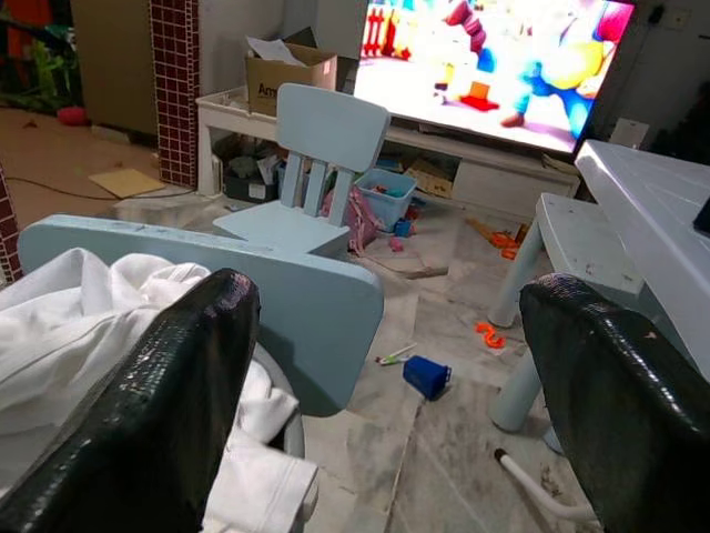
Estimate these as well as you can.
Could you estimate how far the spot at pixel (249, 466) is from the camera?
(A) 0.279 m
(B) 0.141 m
(A)
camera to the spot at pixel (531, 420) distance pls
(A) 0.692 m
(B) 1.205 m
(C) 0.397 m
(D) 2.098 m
(B)
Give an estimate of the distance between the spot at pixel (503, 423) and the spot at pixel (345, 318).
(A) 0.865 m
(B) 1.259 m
(A)
